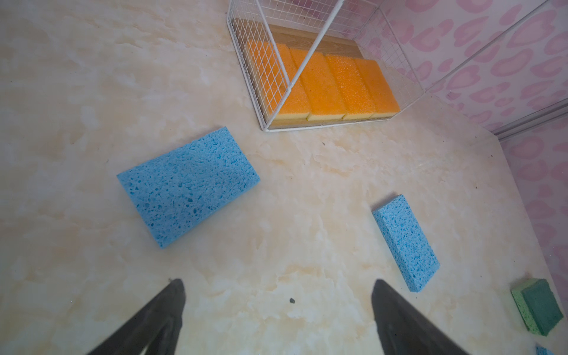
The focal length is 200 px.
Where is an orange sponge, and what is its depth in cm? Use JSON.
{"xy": [375, 82], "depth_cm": 38.9}
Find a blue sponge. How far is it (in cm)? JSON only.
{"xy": [182, 185], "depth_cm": 20.1}
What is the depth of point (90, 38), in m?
0.229
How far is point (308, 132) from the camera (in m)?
0.319
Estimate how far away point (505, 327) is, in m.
0.355
